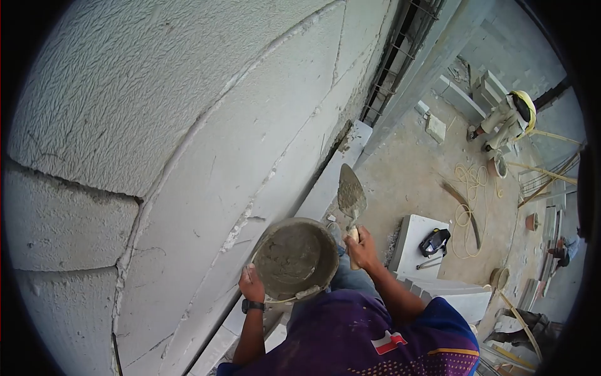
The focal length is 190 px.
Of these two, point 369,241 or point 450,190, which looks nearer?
point 369,241

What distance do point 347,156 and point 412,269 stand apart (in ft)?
3.077

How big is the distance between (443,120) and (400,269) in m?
1.546

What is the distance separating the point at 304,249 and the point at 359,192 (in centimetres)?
30.8

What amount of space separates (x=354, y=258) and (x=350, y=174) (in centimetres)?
24.3

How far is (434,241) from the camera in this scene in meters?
1.088

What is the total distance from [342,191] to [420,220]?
93.3 cm

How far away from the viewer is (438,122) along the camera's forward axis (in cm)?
139.2

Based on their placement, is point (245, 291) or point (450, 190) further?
point (450, 190)

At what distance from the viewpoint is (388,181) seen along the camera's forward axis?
1413mm

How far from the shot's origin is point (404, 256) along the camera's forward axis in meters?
1.130

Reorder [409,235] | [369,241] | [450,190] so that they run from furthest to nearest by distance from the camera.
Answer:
[450,190] > [409,235] > [369,241]

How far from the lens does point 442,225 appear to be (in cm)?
112.9

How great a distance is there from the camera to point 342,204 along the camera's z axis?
583mm

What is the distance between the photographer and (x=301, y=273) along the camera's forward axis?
657mm

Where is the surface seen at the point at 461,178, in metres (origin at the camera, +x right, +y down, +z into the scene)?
(1.558, -0.129, 1.373)

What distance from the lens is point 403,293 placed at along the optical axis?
372mm

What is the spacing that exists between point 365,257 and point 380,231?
0.993 m

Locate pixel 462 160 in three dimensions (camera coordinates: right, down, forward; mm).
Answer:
(1623, -320, 1408)

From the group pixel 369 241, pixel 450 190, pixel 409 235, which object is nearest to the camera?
pixel 369 241

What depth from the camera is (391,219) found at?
4.452 ft

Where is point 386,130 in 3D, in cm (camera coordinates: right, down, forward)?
(27.8, -19.9, 56.1)
